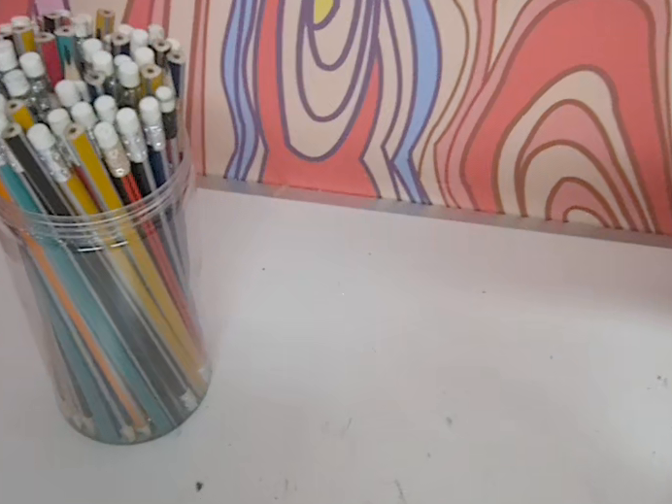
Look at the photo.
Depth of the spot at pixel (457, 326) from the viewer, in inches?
About 16.4 in from the camera.

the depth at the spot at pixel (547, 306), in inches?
Roughly 17.1 in from the viewpoint.

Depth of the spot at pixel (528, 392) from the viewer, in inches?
Depth: 15.2 in.

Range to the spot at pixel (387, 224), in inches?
Roughly 18.7 in from the viewpoint.

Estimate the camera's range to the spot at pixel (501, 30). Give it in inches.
17.1 in or so.

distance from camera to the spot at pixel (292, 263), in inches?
Roughly 17.3 in from the viewpoint.

